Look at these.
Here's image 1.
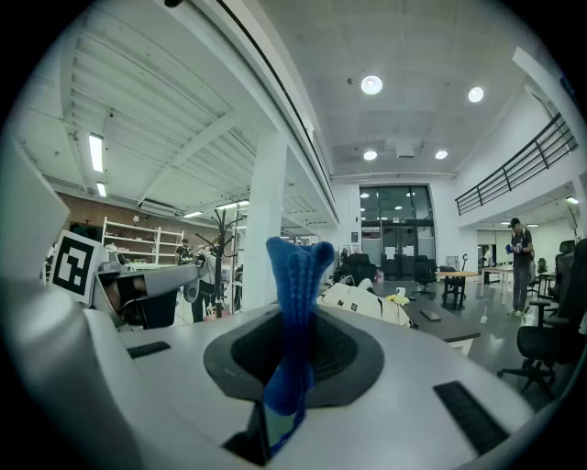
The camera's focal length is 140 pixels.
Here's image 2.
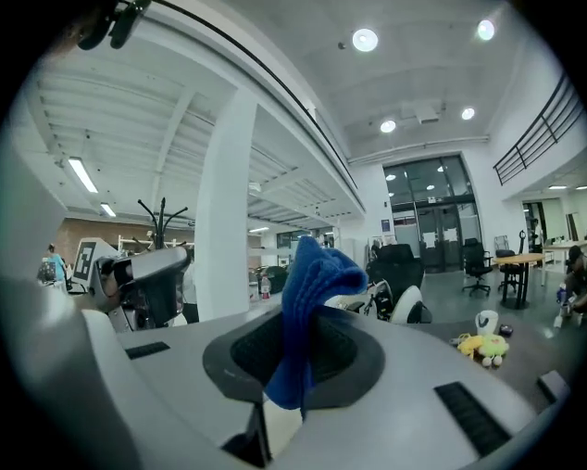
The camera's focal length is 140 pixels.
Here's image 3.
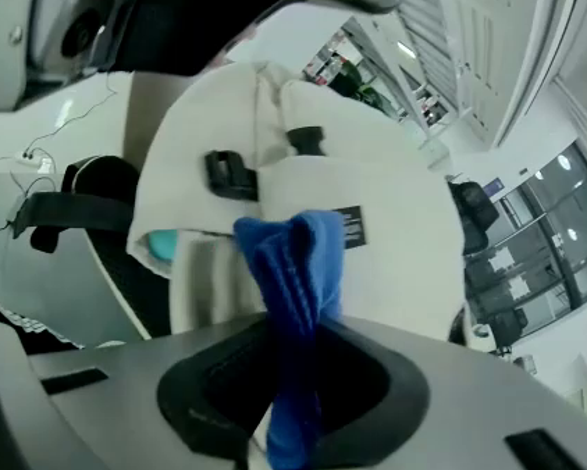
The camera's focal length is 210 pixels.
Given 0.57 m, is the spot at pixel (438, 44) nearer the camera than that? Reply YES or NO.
NO.
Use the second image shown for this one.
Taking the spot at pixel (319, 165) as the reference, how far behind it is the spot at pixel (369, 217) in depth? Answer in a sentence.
I'd say 3.05 m.
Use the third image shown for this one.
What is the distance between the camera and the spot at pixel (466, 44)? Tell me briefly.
Approximately 1.73 m.
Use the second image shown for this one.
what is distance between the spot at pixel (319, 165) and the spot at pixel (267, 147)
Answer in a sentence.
That's roughly 0.79 m.
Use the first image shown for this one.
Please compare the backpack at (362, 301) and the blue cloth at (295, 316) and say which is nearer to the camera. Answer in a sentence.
The blue cloth is nearer.
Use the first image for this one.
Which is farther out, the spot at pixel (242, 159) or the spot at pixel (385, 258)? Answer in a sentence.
The spot at pixel (385, 258) is further away.
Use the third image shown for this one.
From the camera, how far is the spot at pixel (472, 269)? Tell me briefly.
Looks like 4.25 m.
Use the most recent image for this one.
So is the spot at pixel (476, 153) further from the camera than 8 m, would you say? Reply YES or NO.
NO.
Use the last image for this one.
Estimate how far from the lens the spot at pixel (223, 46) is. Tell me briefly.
0.07 m.
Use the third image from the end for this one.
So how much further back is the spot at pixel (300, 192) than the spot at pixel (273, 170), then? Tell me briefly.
by 1.68 m
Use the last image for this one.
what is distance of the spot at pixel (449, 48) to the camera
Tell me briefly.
0.81 m, roughly.
